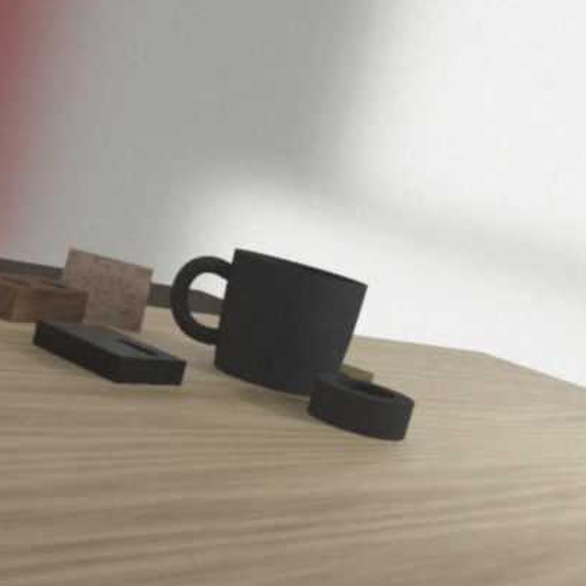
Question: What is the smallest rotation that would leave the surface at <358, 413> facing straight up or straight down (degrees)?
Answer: 90

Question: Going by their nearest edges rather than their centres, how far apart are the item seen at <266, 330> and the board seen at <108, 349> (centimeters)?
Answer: 4.4

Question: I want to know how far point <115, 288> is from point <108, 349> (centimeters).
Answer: 16.9

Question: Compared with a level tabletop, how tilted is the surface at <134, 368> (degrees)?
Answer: 90

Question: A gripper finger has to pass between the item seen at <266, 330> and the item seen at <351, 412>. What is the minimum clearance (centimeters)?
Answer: 1.7

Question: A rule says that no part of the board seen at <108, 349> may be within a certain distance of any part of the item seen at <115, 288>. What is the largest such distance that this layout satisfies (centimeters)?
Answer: 8.0

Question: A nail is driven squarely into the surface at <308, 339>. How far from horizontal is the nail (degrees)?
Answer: 4

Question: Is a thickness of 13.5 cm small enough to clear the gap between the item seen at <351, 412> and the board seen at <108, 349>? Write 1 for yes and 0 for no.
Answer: 0

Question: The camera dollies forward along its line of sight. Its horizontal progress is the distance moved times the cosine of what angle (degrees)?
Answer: 5

